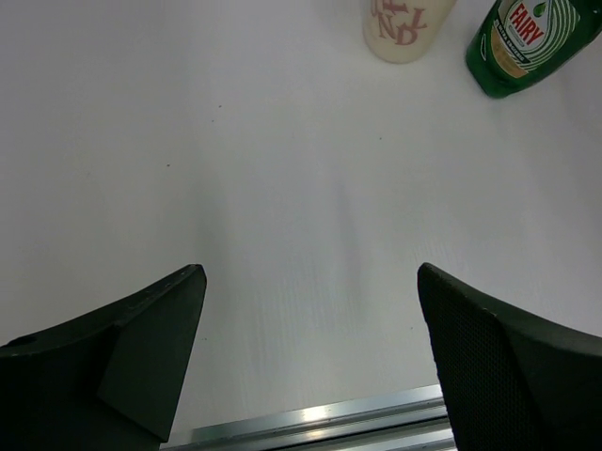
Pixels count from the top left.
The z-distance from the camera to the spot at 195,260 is 36.4 cm.
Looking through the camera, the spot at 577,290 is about 37.6 cm away.
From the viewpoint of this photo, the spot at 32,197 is 36.7 cm away.
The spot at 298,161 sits 38.3 cm from the camera.
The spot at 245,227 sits 37.1 cm from the camera.
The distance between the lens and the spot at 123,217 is 36.8 cm.
